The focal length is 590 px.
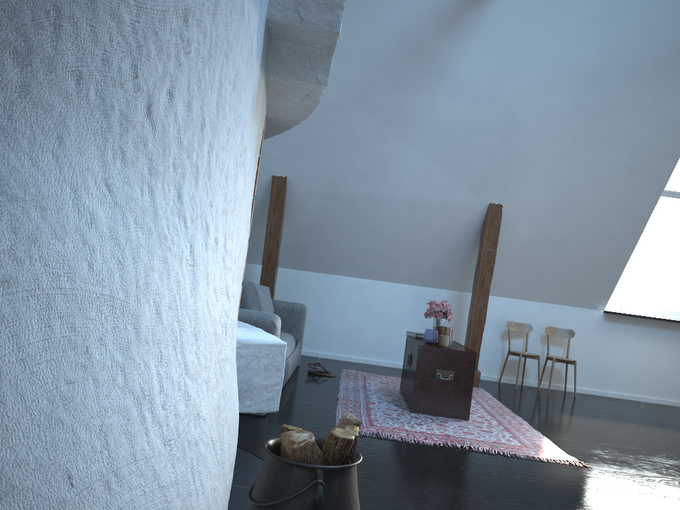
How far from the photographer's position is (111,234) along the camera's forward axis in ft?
2.78

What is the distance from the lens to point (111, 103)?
34.8 inches

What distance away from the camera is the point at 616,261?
6243 millimetres

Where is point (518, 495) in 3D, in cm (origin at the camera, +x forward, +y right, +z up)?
(268, 81, -109)

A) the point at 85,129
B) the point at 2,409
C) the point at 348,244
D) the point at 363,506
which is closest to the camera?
the point at 2,409

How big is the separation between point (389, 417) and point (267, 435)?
1.12m

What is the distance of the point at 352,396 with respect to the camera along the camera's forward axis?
450 cm

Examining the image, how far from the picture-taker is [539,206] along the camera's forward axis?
234 inches

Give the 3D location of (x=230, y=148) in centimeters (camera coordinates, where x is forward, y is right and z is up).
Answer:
(128, -24, 23)

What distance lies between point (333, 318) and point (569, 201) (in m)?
2.81

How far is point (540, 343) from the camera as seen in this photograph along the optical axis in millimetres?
6657

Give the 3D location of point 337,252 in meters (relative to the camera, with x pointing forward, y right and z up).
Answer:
(6.54, -0.03, 0.03)

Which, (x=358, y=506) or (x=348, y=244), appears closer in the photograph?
(x=358, y=506)

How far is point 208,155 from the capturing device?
3.82 feet

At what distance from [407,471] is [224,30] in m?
2.29

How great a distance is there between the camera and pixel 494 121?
5436 mm

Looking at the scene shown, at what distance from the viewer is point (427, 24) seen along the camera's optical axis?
196 inches

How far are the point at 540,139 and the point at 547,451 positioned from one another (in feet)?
9.95

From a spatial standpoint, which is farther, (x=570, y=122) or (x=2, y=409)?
(x=570, y=122)

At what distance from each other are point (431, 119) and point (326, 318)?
255cm

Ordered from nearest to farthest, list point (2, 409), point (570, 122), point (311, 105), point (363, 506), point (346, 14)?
point (2, 409) < point (311, 105) < point (363, 506) < point (346, 14) < point (570, 122)

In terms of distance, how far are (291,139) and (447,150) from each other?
1516 mm
